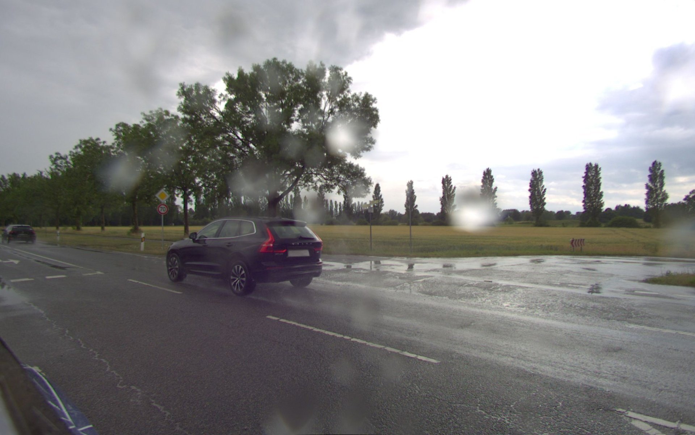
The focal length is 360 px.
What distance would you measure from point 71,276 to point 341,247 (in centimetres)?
847

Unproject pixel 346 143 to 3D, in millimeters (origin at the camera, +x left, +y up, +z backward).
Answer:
(-280, 4152, -21037)

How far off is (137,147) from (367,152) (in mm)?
23122

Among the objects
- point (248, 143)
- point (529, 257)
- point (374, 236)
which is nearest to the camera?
point (374, 236)

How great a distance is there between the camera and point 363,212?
19.4 m

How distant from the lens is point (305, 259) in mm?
6087

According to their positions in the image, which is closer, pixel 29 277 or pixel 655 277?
pixel 29 277

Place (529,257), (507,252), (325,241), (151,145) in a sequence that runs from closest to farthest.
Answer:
(325,241) → (529,257) → (507,252) → (151,145)

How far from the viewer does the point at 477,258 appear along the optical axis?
18968 mm

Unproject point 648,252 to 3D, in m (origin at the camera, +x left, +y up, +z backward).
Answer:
(-20.86, -2.40, -24.58)

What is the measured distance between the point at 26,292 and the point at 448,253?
678 inches

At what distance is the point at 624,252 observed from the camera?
23285 mm

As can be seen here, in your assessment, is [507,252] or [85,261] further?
[507,252]

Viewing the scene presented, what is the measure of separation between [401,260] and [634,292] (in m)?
9.00

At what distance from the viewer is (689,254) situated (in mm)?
23413

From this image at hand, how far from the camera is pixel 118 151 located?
40114 millimetres

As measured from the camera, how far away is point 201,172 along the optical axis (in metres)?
27.5

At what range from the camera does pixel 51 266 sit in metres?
12.9

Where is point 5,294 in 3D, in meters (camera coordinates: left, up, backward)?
(7.13, -1.60, -7.66)

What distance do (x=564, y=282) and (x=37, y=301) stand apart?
1232 cm

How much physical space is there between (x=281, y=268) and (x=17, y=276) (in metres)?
8.96

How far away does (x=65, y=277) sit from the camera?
10141 millimetres
